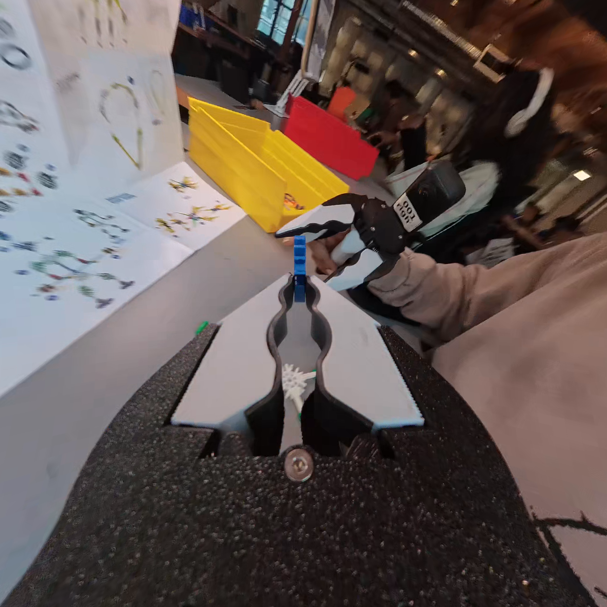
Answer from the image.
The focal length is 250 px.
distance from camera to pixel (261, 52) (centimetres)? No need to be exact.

339 centimetres

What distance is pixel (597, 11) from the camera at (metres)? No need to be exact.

2.48 metres

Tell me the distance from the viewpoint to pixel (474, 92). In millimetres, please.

4535 millimetres

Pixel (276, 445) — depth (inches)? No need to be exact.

9 inches

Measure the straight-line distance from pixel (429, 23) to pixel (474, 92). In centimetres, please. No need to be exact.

141 centimetres

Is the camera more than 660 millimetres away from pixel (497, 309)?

no

